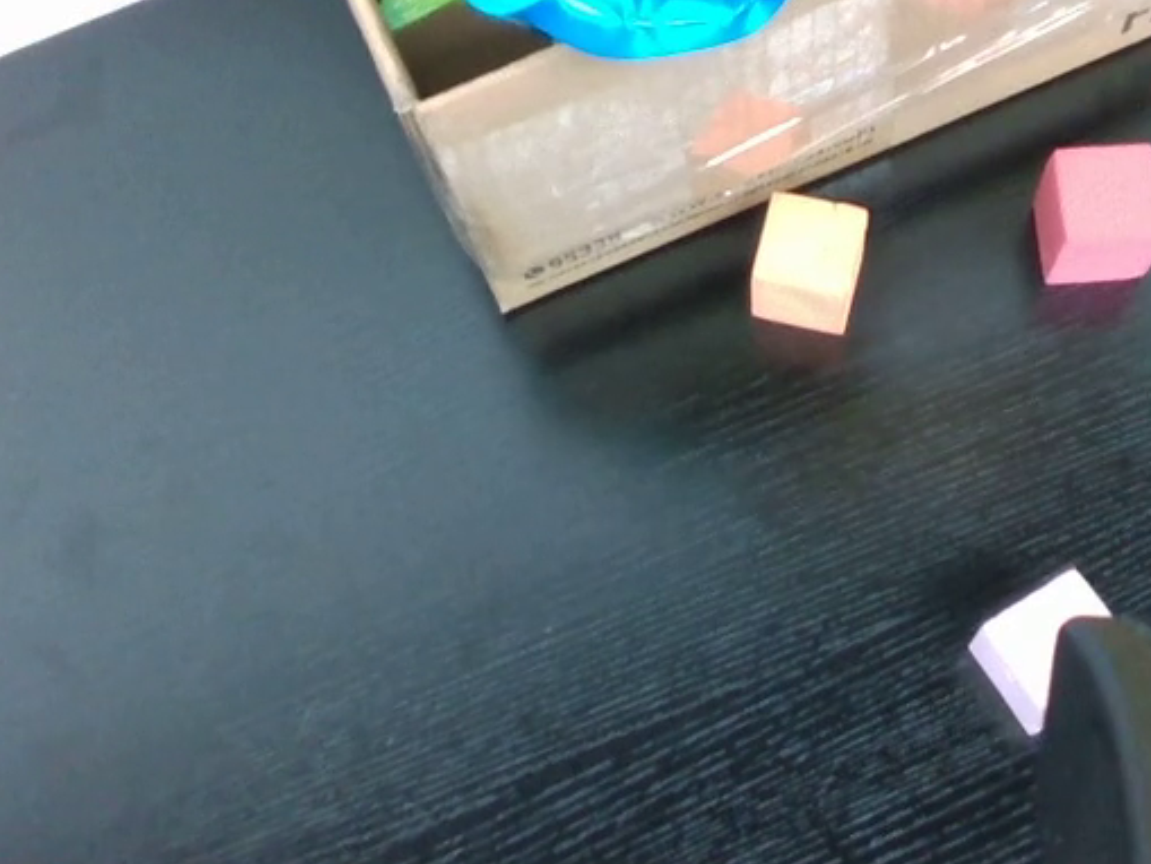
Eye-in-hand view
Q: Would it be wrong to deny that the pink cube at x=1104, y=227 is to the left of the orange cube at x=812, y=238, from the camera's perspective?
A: no
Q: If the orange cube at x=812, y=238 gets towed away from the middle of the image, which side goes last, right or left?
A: left
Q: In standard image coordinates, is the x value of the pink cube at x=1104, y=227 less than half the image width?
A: no
